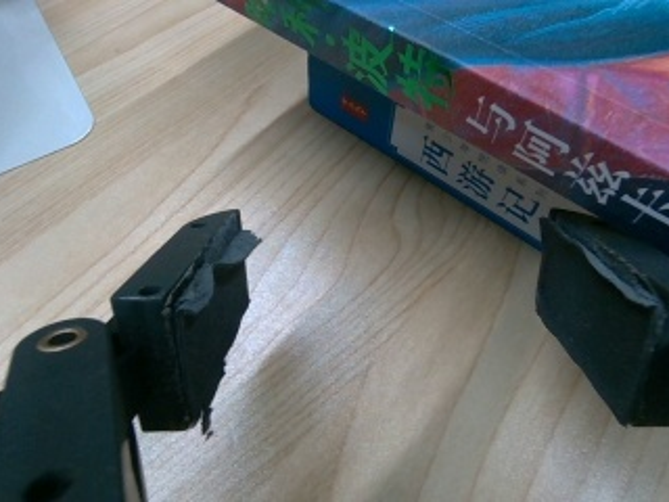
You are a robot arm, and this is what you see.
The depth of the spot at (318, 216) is 5.4 in.
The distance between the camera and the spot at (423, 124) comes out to 4.9 in.
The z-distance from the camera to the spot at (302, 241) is 5.2 in.
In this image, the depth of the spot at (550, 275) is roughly 3.5 in.
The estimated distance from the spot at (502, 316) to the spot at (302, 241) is 2.3 in.
